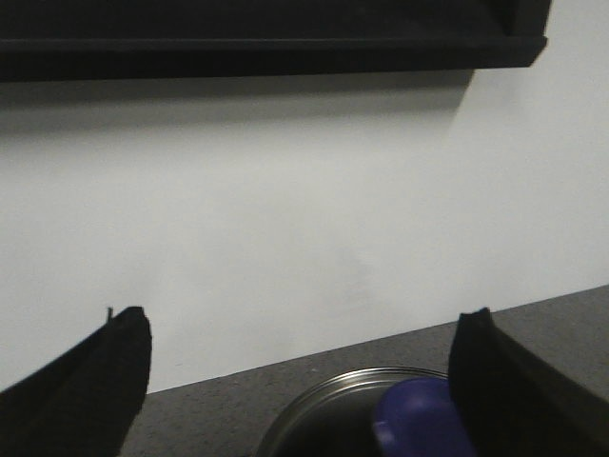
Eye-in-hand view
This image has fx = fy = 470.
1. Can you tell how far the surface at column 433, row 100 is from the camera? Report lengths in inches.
Approx. 16.8 in
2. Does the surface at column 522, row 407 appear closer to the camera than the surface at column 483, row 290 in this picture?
Yes
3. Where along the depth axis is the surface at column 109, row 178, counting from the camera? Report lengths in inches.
Approx. 14.0 in
